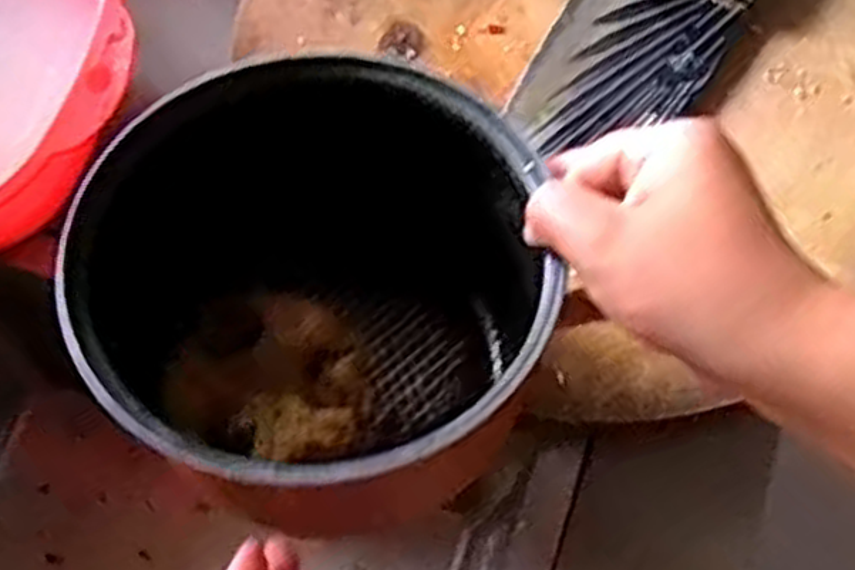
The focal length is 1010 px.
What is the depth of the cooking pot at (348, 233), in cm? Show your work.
Endpoints: (51, 292), (567, 292)
True size ≈ 20.8 cm
Size in the image = 567 − 51 = 516 px
Depth = focal length × true size ÷ size in the image = 1010 × 20.8 ÷ 516 = 40.7 cm
